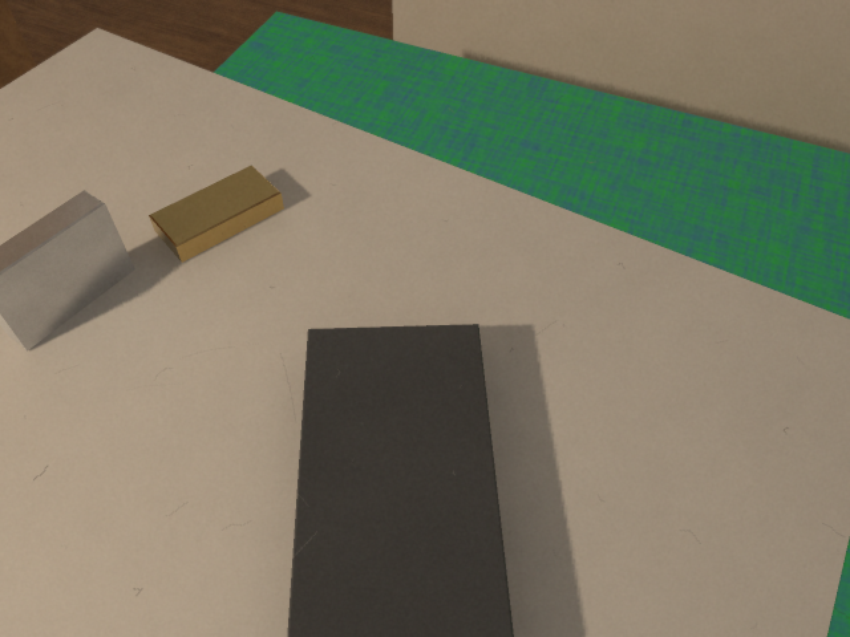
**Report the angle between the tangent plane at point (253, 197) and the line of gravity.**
89°

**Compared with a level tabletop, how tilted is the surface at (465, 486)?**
0°

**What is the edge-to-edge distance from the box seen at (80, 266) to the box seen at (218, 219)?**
2.0 centimetres

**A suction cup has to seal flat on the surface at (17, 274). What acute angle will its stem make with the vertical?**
90°

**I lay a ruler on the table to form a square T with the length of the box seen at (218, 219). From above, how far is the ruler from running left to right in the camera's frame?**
49°

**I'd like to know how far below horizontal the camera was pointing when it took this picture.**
52°

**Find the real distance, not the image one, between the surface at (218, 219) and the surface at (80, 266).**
6.8 centimetres

